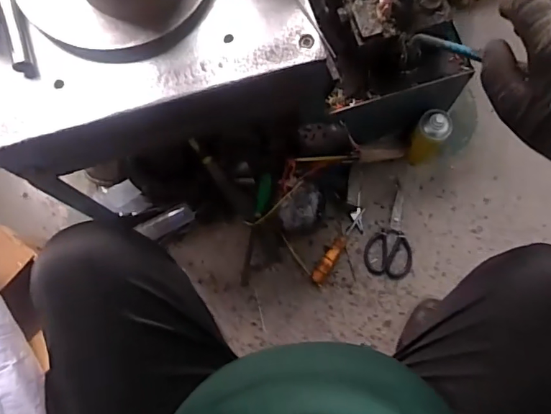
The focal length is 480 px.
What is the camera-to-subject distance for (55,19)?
647mm

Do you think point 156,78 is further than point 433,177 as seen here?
No

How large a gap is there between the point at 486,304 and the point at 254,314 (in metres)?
0.521

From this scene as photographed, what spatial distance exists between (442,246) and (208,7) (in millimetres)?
666

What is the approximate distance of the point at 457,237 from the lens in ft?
3.305

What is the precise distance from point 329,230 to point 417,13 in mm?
450

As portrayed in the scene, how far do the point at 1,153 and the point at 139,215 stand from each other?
0.389m

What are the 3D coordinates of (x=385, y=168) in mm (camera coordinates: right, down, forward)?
(243, -85, 1041)

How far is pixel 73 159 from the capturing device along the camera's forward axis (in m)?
0.724

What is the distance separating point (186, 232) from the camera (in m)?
1.037

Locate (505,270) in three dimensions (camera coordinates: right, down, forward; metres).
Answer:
(0.279, 0.077, 0.560)

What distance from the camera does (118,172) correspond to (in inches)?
38.97

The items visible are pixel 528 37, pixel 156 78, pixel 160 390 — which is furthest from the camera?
pixel 156 78

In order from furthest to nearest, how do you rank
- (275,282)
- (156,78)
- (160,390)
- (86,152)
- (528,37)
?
(275,282), (86,152), (156,78), (160,390), (528,37)

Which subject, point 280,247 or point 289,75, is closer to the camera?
point 289,75

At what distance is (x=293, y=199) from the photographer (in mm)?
975

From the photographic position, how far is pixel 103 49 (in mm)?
639

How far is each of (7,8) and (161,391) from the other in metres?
0.517

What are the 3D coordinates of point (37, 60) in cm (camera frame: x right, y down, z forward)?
(-30.8, -19.0, 65.0)

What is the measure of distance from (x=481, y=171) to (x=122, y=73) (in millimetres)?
742

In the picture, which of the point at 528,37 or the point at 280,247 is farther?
the point at 280,247

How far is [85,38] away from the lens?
0.643 m

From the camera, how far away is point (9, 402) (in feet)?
2.384
